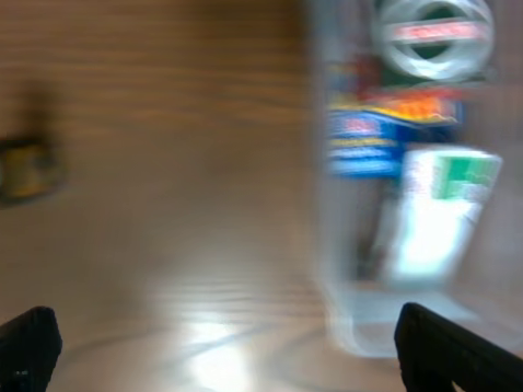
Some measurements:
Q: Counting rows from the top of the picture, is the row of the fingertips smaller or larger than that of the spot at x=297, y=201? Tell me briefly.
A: The row number is larger for the fingertips.
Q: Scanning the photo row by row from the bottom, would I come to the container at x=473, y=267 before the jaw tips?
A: No.
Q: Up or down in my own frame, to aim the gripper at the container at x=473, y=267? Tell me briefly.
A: Move the gripper down.
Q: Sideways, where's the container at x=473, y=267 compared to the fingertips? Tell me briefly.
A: Estimate: 9.0 in to the right.
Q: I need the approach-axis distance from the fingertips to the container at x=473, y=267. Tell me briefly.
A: Approx. 7.3 in.
